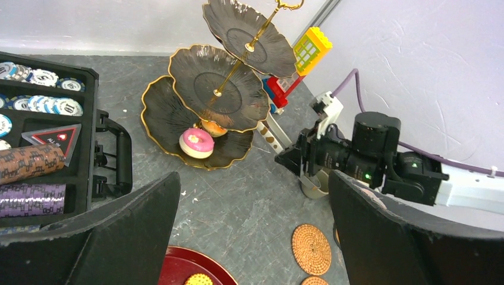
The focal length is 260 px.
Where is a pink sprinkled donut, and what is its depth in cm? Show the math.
Position in the image: (195, 141)
Endpoints: (181, 135), (212, 151)
Size in the image = √((212 - 181)² + (151 - 135)²) = 35 px
Actual size ≈ 6.8 cm
Distance from the camera = focal length · actual size / size in the image = 260 · 6.8 / 35 = 50.5 cm
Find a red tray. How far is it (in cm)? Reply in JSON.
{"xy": [186, 262], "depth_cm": 41.0}
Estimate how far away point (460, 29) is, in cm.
63.7
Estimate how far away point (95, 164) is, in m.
0.393
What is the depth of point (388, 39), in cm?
75.7
